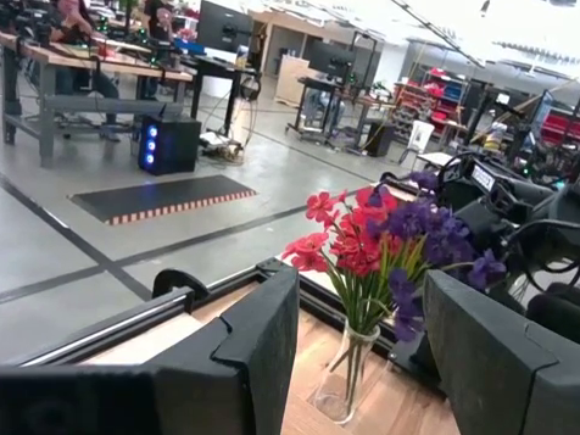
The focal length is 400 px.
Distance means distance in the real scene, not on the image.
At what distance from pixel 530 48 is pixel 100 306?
15.864ft

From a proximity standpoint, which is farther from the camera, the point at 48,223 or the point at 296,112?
the point at 296,112

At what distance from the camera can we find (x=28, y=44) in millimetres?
2911

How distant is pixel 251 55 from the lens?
170.20 inches

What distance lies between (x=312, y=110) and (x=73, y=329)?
4639 mm

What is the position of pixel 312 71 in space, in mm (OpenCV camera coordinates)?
(332, -2074, 5617)

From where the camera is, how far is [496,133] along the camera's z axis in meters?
2.950

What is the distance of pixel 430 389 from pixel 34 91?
12.739 feet

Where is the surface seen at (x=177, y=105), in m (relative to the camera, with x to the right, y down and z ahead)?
(-0.979, -0.986, 3.602)

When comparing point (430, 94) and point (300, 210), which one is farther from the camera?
point (430, 94)

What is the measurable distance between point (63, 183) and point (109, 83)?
3.200 feet

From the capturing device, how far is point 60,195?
8.994ft

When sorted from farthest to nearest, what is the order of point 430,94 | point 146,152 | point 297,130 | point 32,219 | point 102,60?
1. point 297,130
2. point 430,94
3. point 146,152
4. point 102,60
5. point 32,219

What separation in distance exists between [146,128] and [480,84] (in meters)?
3.680

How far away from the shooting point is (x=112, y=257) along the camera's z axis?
2.234 metres

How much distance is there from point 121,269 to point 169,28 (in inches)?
97.39

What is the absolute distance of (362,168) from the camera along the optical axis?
5140 mm

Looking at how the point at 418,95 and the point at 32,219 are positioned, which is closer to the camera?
the point at 32,219

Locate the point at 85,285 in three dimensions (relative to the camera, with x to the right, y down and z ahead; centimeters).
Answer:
(-96.3, 32.6, 197.7)

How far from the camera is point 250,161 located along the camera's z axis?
4363mm

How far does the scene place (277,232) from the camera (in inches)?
117.07

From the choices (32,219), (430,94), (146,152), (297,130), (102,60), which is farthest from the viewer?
(297,130)

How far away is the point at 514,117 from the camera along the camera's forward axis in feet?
9.487
